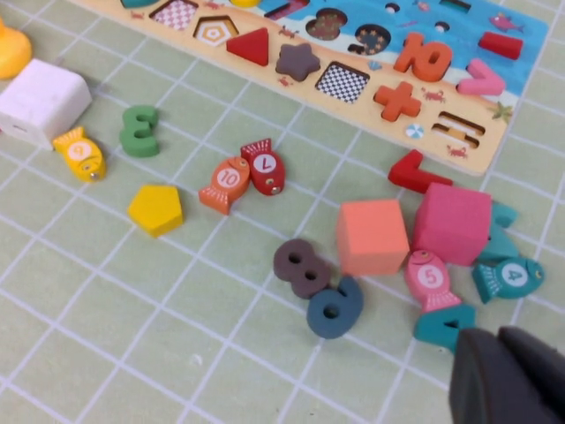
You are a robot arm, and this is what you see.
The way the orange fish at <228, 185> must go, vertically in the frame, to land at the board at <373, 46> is up.
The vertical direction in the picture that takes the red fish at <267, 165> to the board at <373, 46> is up.
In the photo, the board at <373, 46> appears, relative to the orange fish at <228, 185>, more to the right.
